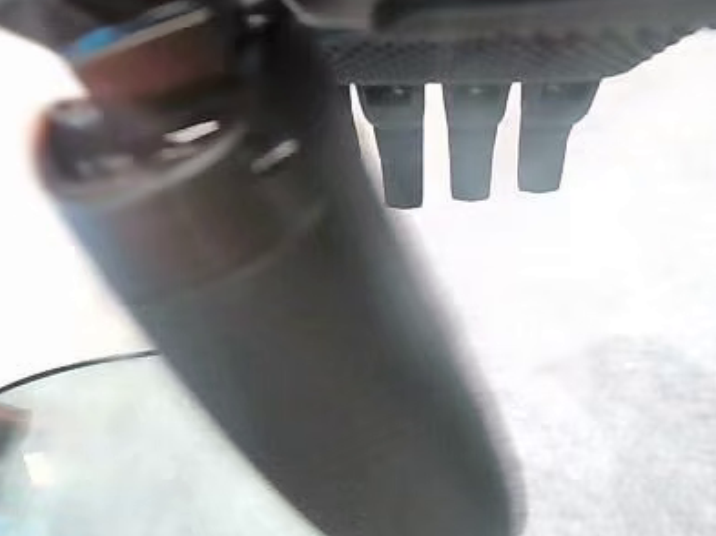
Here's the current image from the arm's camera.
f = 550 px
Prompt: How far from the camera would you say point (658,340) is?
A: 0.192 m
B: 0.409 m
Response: B: 0.409 m

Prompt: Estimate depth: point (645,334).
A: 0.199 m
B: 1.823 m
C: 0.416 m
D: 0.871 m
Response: C: 0.416 m

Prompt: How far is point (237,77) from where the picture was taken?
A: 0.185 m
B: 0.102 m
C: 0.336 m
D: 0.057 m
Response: D: 0.057 m

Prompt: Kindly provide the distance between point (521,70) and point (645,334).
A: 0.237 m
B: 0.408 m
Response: B: 0.408 m

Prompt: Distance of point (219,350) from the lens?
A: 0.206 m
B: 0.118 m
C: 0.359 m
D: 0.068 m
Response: D: 0.068 m

